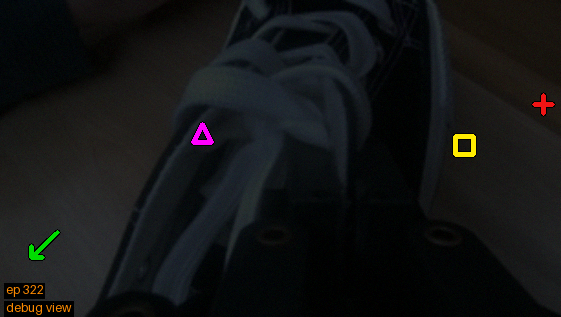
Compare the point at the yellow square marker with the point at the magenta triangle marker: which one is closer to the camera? Measured from the camera, the closer of the point at the yellow square marker and the point at the magenta triangle marker is the point at the magenta triangle marker.
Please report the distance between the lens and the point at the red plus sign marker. The camera is separated from the point at the red plus sign marker by 9.4 inches.
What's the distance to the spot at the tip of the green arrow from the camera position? The distance from the camera to the spot at the tip of the green arrow is 10.5 inches.
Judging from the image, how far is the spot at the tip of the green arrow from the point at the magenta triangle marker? The real-world distance between the spot at the tip of the green arrow and the point at the magenta triangle marker is approximately 8.2 inches.
